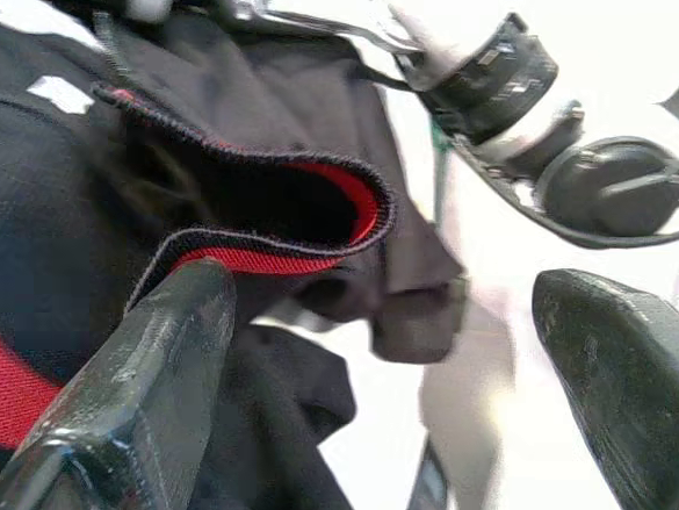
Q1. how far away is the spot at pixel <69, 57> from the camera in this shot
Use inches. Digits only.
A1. 5.6

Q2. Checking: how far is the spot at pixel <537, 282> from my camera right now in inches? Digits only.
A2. 3.9

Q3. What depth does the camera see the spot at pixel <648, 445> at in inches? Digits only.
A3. 2.4

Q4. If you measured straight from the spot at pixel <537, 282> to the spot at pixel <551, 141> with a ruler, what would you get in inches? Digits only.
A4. 5.7

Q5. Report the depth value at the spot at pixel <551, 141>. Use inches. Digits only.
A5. 8.5

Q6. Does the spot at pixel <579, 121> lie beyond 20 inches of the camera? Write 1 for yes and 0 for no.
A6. 0

